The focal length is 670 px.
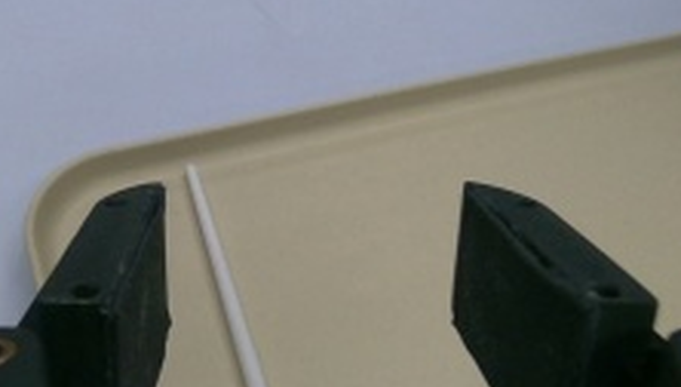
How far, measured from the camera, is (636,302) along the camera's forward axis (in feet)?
0.24

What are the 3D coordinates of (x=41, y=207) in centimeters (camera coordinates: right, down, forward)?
(-9.9, 0.5, 20.8)

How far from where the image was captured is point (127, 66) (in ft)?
0.93

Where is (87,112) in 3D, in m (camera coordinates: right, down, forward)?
(-0.102, -0.033, 0.258)

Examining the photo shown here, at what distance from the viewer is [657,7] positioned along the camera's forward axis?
41.8 cm

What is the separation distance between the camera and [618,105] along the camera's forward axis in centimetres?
33.7

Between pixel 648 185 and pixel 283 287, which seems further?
pixel 648 185

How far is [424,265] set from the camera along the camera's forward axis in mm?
242

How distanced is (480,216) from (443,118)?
20.8 cm

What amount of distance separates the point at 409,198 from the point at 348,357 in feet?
0.25

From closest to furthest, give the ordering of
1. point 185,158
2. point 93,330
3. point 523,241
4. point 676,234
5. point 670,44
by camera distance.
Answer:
point 93,330, point 523,241, point 185,158, point 676,234, point 670,44

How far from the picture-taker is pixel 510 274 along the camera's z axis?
0.09 metres

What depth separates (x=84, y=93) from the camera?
26.5cm

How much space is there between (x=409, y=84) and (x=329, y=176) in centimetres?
6.3

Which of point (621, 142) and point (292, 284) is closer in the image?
point (292, 284)

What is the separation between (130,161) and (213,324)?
70 millimetres

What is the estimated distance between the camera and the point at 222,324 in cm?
20.7

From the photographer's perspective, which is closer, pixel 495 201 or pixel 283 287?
pixel 495 201

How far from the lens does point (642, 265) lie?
0.880 ft

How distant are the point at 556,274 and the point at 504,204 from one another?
1.8cm

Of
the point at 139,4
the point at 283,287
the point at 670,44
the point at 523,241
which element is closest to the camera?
the point at 523,241

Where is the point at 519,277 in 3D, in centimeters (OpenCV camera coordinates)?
(2.2, 1.1, 8.7)

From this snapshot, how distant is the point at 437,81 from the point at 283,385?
0.520 feet
